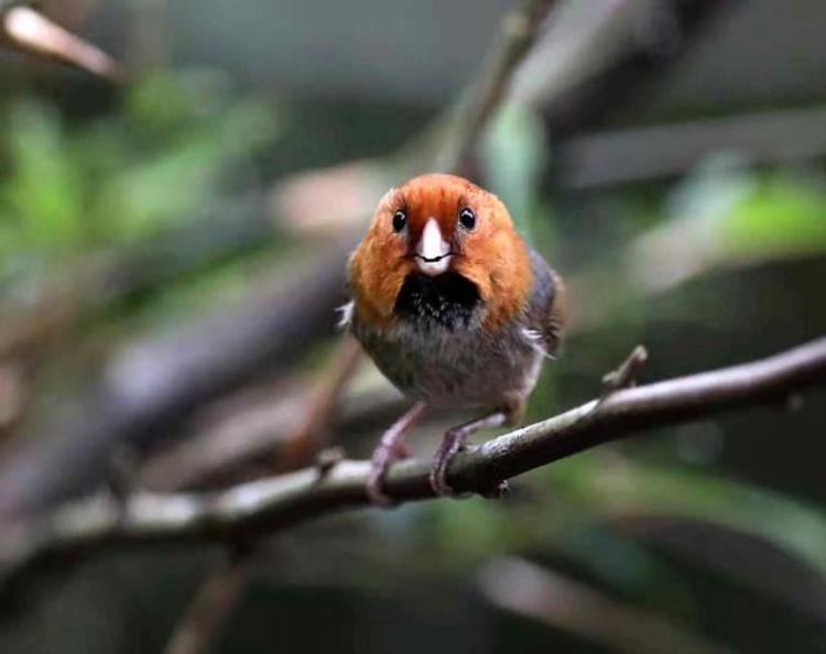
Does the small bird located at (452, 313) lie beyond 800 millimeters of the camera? no
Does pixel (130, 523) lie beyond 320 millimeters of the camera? yes
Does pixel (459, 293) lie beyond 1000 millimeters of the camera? no
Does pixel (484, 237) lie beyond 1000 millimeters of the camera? no
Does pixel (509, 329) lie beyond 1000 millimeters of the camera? no
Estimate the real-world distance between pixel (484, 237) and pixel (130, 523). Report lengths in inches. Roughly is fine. Best guess: 9 inches.
